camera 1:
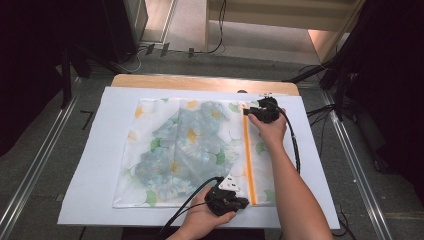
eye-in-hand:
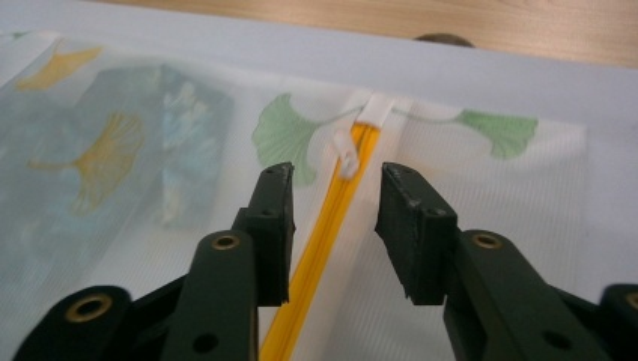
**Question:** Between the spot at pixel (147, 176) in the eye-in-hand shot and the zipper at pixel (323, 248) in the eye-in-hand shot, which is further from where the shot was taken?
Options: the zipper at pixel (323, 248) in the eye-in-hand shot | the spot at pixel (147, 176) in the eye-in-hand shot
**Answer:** the spot at pixel (147, 176) in the eye-in-hand shot

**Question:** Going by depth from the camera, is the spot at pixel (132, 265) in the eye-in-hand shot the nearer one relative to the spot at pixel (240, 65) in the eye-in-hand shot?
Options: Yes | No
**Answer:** Yes

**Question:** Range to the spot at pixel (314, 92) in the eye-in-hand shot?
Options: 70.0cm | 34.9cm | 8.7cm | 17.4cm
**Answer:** 17.4cm

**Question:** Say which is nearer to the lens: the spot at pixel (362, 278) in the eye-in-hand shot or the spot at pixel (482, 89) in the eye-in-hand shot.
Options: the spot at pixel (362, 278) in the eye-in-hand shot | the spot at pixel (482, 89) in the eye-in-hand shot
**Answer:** the spot at pixel (362, 278) in the eye-in-hand shot

